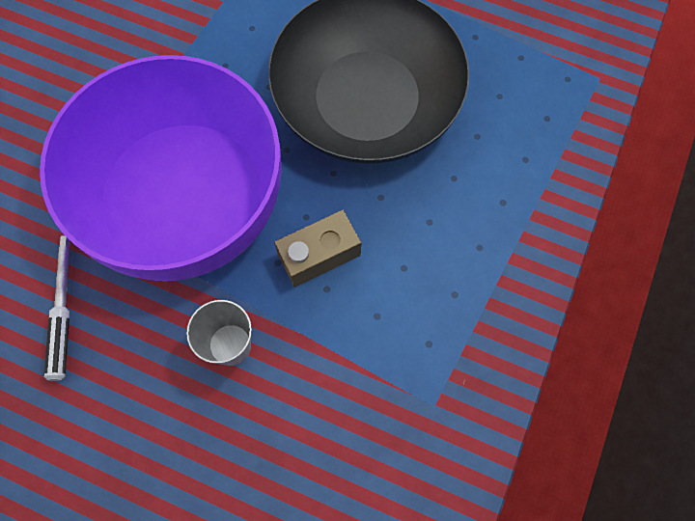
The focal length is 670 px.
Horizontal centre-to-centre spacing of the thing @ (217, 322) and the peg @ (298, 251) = 94mm
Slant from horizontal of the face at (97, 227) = 59°
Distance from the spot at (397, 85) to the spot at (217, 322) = 290mm
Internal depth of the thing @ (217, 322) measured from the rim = 54mm
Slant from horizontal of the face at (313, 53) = 32°
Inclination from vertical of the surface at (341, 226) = 90°
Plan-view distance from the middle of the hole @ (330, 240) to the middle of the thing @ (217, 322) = 122mm
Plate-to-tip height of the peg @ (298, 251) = 7mm
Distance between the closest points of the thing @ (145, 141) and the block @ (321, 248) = 14mm
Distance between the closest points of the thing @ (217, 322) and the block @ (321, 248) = 53mm
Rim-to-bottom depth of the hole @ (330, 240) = 4mm
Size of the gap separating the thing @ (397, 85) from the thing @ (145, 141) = 14mm
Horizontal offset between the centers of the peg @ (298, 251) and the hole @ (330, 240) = 30mm
